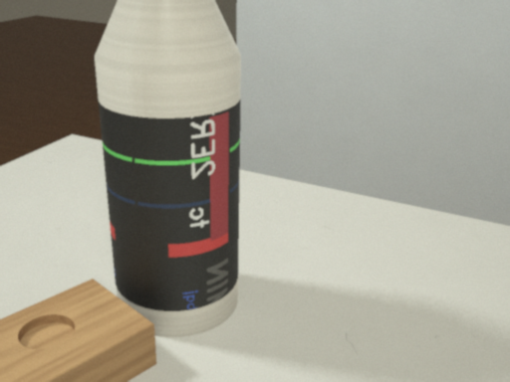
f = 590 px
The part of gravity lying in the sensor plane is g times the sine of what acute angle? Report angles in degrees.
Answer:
65
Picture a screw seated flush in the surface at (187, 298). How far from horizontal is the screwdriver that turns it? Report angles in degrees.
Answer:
0
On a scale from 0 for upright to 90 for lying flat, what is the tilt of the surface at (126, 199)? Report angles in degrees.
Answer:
0
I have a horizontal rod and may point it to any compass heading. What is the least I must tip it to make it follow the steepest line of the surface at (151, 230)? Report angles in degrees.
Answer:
90
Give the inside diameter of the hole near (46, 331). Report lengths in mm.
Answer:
23
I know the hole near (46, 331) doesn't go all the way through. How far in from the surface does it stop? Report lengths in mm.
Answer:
4
